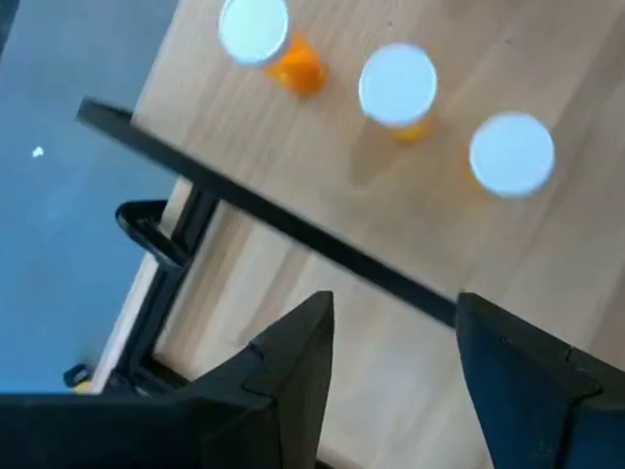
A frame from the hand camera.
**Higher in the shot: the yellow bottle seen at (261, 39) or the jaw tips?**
In the shot, the yellow bottle seen at (261, 39) appears higher than the jaw tips.

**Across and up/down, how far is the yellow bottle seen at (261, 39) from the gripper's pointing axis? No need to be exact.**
Move the gripper 5 centimeters to the left and 7 centimeters up.

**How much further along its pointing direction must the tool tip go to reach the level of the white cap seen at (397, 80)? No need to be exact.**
About 6 centimeters, forward only.

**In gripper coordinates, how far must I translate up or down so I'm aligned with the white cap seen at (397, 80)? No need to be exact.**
The gripper's vertical error to the white cap seen at (397, 80), expressed in its own frame, is 6 centimeters up.

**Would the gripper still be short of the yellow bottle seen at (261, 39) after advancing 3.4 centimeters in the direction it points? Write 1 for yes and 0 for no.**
1

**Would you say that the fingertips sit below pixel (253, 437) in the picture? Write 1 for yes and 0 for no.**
0.

